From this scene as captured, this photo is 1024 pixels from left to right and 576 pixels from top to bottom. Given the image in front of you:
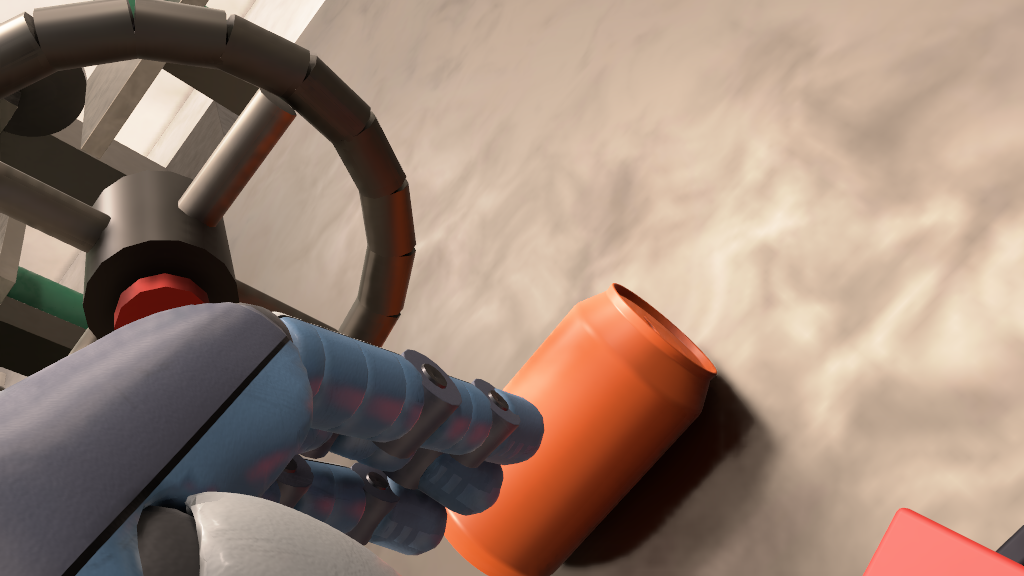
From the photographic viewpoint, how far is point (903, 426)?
0.311 metres

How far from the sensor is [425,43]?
75.0 centimetres

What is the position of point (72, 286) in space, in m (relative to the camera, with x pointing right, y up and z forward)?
(-2.398, 0.008, 4.988)

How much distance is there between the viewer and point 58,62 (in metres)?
0.293

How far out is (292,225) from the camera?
30.84 inches

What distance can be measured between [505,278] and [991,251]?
0.869 feet

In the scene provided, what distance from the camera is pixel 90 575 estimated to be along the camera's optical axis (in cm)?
6.6

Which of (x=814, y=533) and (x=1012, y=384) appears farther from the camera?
(x=814, y=533)

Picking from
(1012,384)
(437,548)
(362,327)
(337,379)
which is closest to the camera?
(337,379)

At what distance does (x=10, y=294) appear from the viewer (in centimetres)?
275.6

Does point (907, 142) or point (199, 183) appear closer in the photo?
point (199, 183)

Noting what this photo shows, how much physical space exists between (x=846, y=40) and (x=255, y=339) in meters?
0.369

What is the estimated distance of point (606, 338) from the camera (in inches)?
13.50

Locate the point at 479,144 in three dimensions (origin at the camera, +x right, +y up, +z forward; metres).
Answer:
(-0.022, 0.096, 0.610)

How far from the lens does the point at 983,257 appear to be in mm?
317

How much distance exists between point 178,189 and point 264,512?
0.296m

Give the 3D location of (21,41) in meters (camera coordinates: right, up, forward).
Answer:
(-0.154, 0.077, 0.287)

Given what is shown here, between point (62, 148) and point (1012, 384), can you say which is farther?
point (62, 148)

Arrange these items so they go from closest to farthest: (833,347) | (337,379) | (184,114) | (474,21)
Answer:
(337,379), (833,347), (474,21), (184,114)

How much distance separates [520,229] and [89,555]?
46.7cm

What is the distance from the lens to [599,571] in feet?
1.239

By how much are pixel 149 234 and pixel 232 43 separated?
7.1 centimetres

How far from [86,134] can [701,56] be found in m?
2.113
